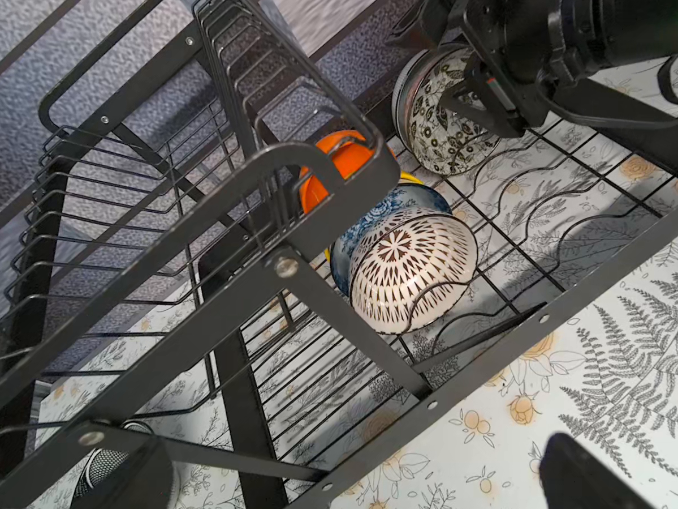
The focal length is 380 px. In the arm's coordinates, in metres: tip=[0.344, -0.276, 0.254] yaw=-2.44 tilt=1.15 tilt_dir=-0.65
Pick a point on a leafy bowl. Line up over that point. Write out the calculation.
Leafy bowl: at (445, 140)
Going straight down, the gripper lands at: (501, 502)
Gap right in the image ~ 0.017 m, ignoring height (the point only appears left of the landing spot because of the viewpoint)
Gap up in the image ~ 0.279 m
Image right, in the arm's axes = (cos(yaw), sin(yaw)) = (cos(-2.44), sin(-2.44)) = (-0.764, -0.645)
Image up, in the arm's axes = (-sin(yaw), cos(yaw)) = (0.645, -0.764)
Move = gap right * image right + gap up * image up = 0.017 * (-0.764, -0.645) + 0.279 * (0.645, -0.764) = (0.167, -0.224) m
Target = tip + move = (0.344, -0.276) + (0.167, -0.224) = (0.511, -0.500) m
Distance to move = sqrt(0.167**2 + (-0.224)**2) = 0.279 m
Already lined up (within 0.02 m)? 0.279 >= 0.02, so no
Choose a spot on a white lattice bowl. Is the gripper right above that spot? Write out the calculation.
White lattice bowl: at (410, 274)
Going straight down, the gripper lands at: (501, 502)
Gap right in the image ~ -0.032 m
Gap up in the image ~ 0.147 m
Image right, in the arm's axes = (cos(yaw), sin(yaw)) = (cos(-2.44), sin(-2.44)) = (-0.764, -0.645)
Image up, in the arm's axes = (-sin(yaw), cos(yaw)) = (0.645, -0.764)
Move = gap right * image right + gap up * image up = -0.032 * (-0.764, -0.645) + 0.147 * (0.645, -0.764) = (0.119, -0.092) m
Target = tip + move = (0.344, -0.276) + (0.119, -0.092) = (0.463, -0.368) m
Distance to move = sqrt(0.119**2 + (-0.092)**2) = 0.150 m
Lined up (within 0.02 m)? 0.150 >= 0.02, so no
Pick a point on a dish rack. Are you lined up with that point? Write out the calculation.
Dish rack: at (584, 286)
Going straight down, the gripper lands at: (501, 502)
Gap right in the image ~ 0.087 m
Gap up in the image ~ 0.111 m
Image right, in the arm's axes = (cos(yaw), sin(yaw)) = (cos(-2.44), sin(-2.44)) = (-0.764, -0.645)
Image up, in the arm's axes = (-sin(yaw), cos(yaw)) = (0.645, -0.764)
Move = gap right * image right + gap up * image up = 0.087 * (-0.764, -0.645) + 0.111 * (0.645, -0.764) = (0.005, -0.141) m
Target = tip + move = (0.344, -0.276) + (0.005, -0.141) = (0.349, -0.417) m
Distance to move = sqrt(0.005**2 + (-0.141)**2) = 0.141 m
Lined up (within 0.02 m)? 0.141 >= 0.02, so no
